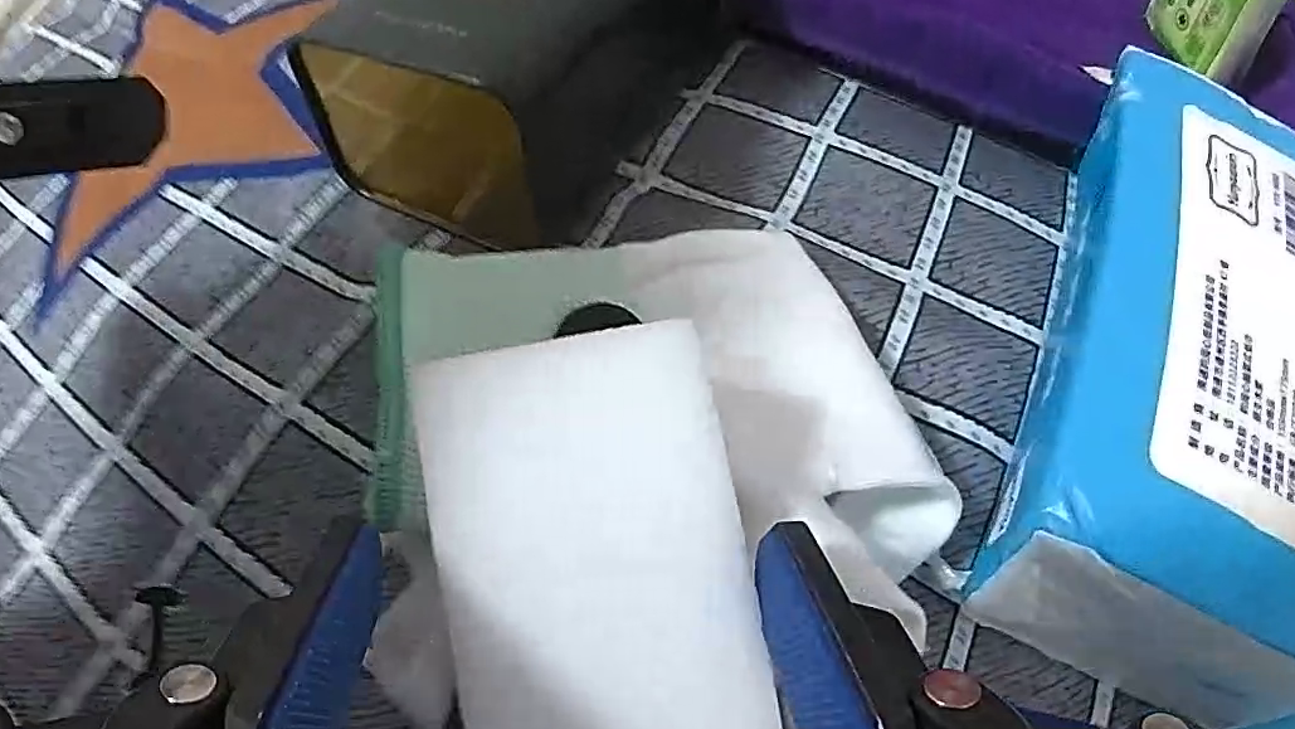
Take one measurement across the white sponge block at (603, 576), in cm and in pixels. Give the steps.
True size ≈ 4.7 cm
Endpoints: (444, 605), (748, 551)
Size in the image = √((748 − 444)² + (605 − 551)²) = 309 px
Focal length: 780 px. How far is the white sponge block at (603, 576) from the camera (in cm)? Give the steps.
Distance = focal length × true size ÷ size in the image = 780 × 4.7 ÷ 309 = 11.9 cm
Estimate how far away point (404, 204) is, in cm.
22.9
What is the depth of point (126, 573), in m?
0.17
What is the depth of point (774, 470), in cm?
14.4
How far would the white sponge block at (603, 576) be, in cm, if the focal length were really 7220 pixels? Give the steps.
Distance = focal length × true size ÷ size in the image = 7220 × 4.7 ÷ 309 = 109.8 cm
